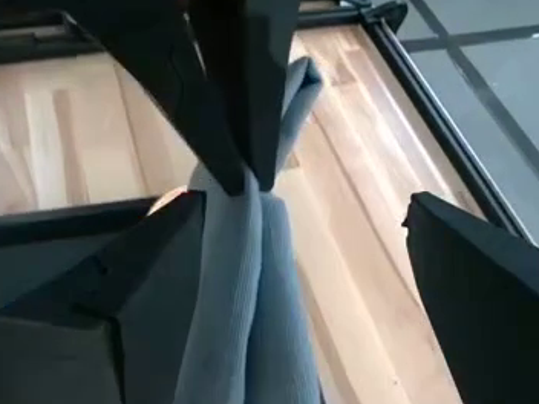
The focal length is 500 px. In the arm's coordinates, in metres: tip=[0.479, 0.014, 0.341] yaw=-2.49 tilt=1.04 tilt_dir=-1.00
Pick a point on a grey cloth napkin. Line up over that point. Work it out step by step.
Grey cloth napkin: pixel (247, 364)
Going straight down, the gripper lands at: (296, 268)
Error right in the image: about -0.011 m
Error up in the image: about -0.021 m
Image right, in the arm's axes = (cos(yaw), sin(yaw)) = (cos(-2.49), sin(-2.49)) = (-0.795, -0.606)
Image up, in the arm's axes = (-sin(yaw), cos(yaw)) = (0.606, -0.795)
Move = error right * image right + error up * image up = -0.011 * (-0.795, -0.606) + (-0.021) * (0.606, -0.795) = (-0.004, 0.023) m
Target = tip + move = (0.479, 0.014) + (-0.004, 0.023) = (0.475, 0.037) m
Distance to move = sqrt((-0.004)^2 + 0.023^2) = 0.023 m
Lined up before the move (within 0.02 m)? 0.023 >= 0.02, so no
